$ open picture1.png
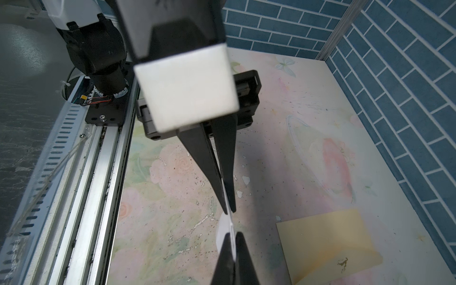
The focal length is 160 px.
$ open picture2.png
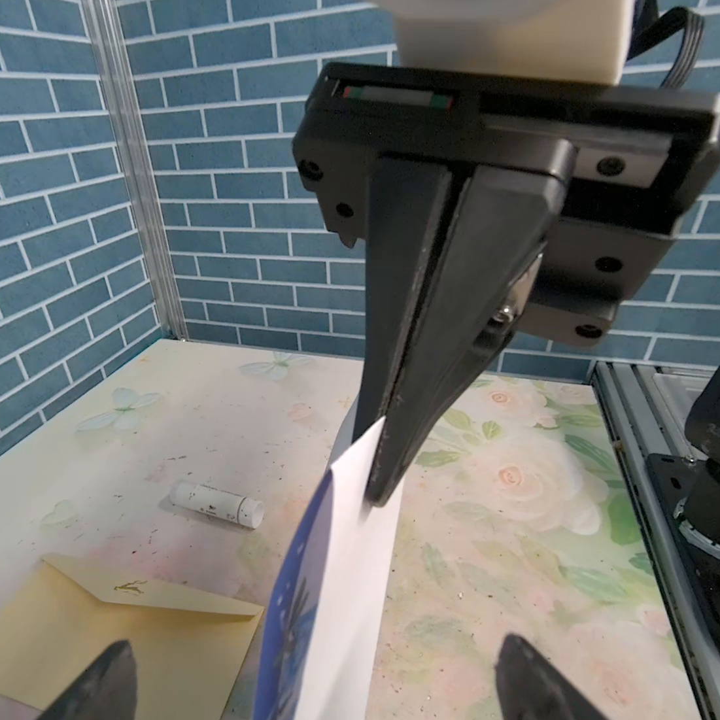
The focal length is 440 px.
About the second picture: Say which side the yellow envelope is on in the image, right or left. Left
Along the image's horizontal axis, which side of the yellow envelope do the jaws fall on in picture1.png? Left
